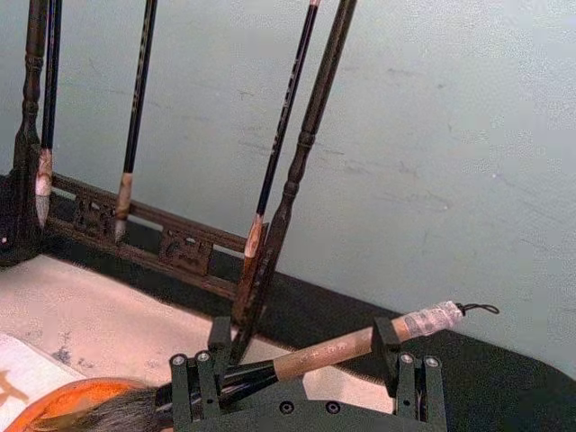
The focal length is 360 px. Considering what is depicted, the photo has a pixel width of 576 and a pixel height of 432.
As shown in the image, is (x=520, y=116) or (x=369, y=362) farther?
(x=520, y=116)

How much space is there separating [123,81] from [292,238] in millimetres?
315

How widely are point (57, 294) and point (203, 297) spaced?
138 mm

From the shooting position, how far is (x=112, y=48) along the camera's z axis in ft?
1.542

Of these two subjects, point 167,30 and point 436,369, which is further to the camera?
point 167,30

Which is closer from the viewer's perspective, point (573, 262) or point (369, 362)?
point (369, 362)

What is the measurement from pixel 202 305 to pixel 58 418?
0.169 m

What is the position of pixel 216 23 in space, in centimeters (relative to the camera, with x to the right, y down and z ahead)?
(-8.5, -23.6, 43.2)

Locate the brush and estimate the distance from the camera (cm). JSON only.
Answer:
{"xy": [315, 354], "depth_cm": 20.8}

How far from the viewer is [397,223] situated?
1.477ft

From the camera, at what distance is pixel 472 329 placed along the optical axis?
0.465 metres

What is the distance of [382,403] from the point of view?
311mm

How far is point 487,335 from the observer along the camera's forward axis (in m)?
0.462

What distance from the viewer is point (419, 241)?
0.450 metres

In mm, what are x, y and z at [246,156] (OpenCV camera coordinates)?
(-52, -79, 470)

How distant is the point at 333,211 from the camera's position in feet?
1.522

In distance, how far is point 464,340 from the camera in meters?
0.444

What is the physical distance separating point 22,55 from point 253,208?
15.60 inches
